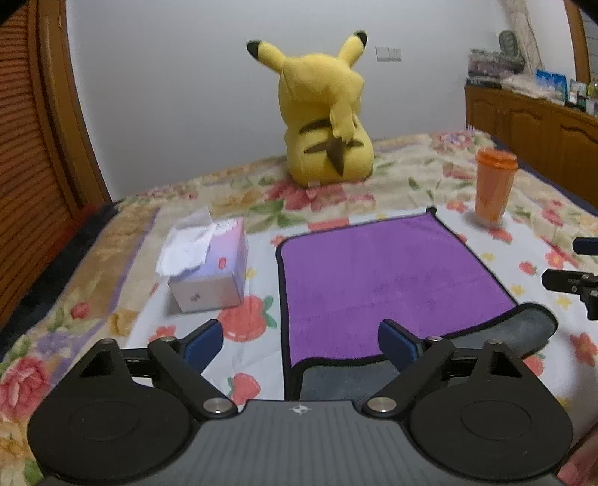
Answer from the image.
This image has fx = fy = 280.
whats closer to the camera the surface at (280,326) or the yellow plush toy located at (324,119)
The surface at (280,326) is closer to the camera.

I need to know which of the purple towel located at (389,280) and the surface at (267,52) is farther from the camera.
The surface at (267,52), I'd say.

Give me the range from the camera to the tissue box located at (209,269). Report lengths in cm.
The depth is 33.1 cm.

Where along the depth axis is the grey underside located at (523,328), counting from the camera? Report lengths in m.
Somewhere near 0.222 m.

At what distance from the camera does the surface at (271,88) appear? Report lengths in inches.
54.3 in from the camera.

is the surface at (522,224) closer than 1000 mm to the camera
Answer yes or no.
yes

